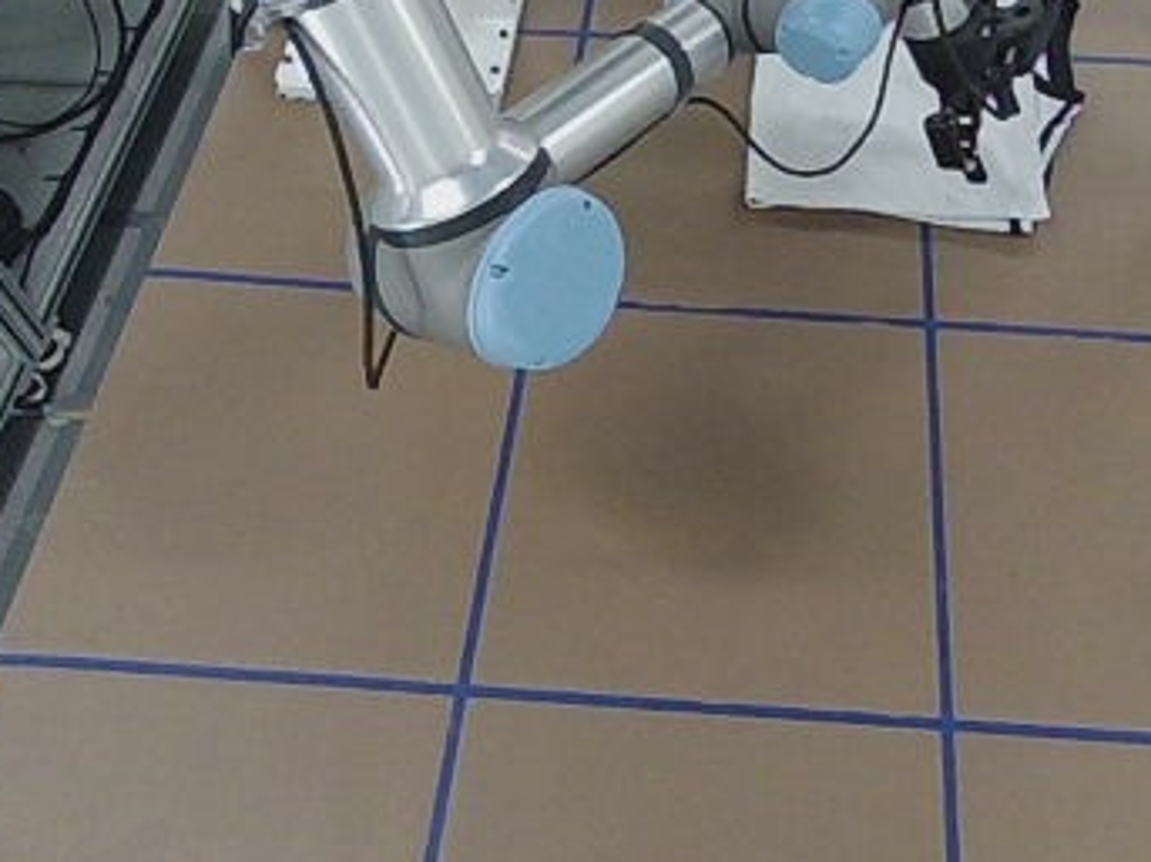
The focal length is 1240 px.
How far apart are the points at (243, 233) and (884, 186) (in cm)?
67.9
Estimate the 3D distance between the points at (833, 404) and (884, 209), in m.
0.247
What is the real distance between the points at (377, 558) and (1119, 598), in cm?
64.7
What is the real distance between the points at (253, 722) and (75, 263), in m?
1.527
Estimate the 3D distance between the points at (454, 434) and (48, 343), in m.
1.351
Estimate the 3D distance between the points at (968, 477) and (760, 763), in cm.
32.7
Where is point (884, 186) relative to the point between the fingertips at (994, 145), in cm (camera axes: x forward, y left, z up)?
9.4, 9.6, -2.8
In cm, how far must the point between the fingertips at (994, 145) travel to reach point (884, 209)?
13.9
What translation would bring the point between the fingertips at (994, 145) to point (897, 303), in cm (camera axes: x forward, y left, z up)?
2.4, 9.3, -15.6
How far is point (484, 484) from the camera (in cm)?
113.2
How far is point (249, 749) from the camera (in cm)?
99.2
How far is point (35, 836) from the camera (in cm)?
95.6
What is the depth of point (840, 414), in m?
1.180
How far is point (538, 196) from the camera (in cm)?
74.6
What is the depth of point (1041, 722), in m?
1.011
